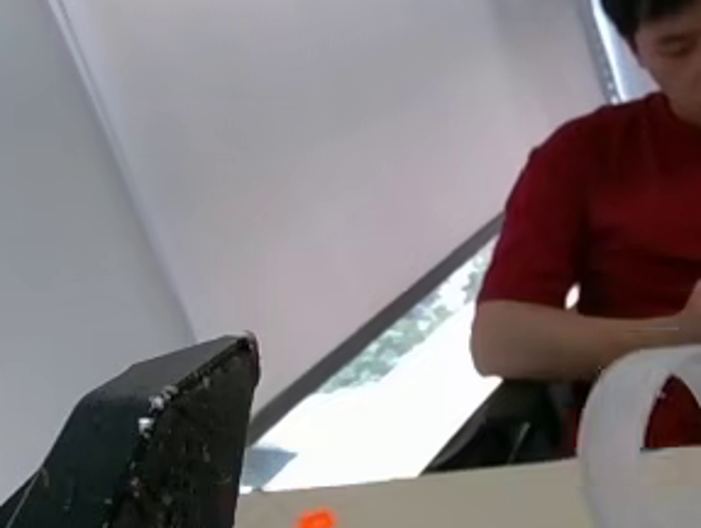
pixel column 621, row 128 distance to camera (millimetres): 1081
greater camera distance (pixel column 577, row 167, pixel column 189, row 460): pixel column 577, row 167
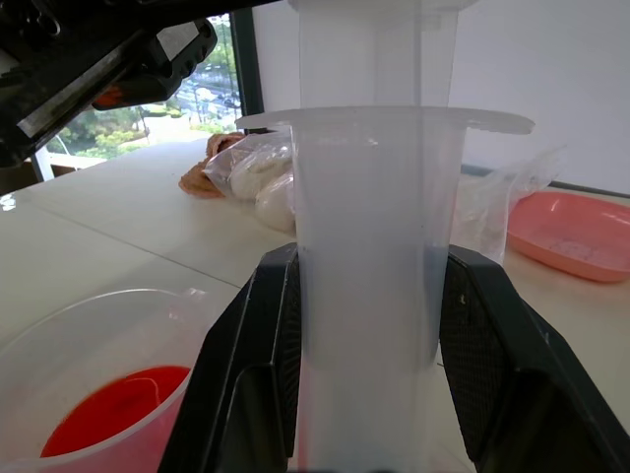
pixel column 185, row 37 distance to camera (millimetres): 126
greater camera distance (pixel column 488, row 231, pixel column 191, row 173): pixel column 191, row 173
